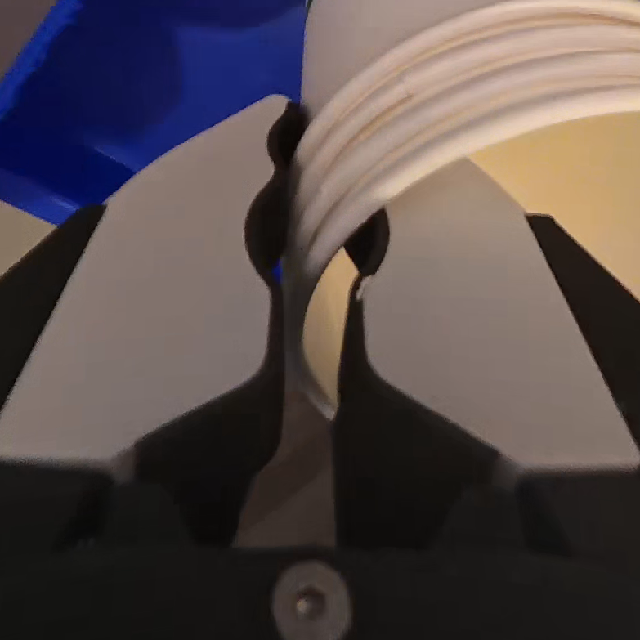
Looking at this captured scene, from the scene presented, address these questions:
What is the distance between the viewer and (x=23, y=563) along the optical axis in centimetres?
6.1

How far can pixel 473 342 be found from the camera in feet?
0.257

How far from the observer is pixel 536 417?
7.2 cm

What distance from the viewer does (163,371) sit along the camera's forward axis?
7.5 cm

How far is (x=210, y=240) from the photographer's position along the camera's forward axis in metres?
0.089

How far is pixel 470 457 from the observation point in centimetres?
7.0

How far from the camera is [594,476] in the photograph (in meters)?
0.068

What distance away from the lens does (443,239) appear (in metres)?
0.090

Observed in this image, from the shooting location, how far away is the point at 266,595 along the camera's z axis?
5.7cm
